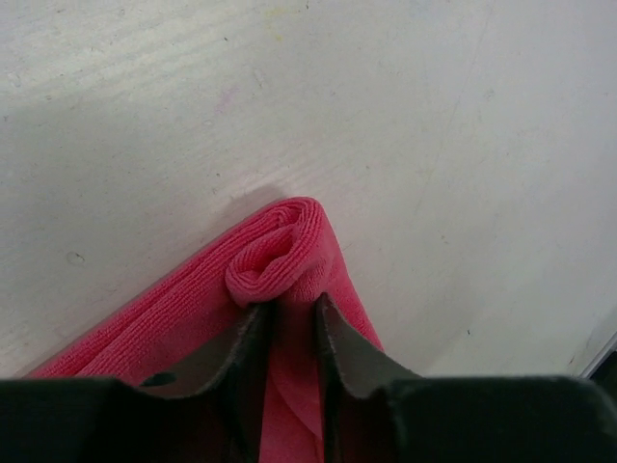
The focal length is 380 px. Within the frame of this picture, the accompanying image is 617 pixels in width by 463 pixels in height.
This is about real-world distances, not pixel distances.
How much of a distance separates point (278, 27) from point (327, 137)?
0.04 metres

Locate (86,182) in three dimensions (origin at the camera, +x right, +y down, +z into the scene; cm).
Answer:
(-7.3, -1.7, 11.9)

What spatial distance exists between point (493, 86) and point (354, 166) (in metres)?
0.10

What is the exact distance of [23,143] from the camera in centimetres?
10.9

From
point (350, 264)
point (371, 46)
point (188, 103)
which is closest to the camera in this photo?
point (188, 103)

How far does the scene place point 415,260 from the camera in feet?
0.67

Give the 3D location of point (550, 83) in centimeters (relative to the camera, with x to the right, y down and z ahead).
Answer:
(14.4, -9.2, 22.7)

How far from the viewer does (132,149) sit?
0.12 m

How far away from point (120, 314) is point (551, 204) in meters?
0.27

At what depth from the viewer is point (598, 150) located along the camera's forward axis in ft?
0.90

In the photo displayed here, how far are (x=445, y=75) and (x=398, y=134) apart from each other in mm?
40

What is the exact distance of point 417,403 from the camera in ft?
0.11

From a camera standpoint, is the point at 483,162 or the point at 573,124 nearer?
the point at 483,162

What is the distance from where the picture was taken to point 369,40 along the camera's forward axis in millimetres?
158

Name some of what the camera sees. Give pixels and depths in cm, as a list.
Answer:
- small roll [275,261]: 13.3 cm

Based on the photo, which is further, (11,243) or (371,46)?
(371,46)

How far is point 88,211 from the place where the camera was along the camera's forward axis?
121 mm

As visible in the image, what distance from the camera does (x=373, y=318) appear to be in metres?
0.20
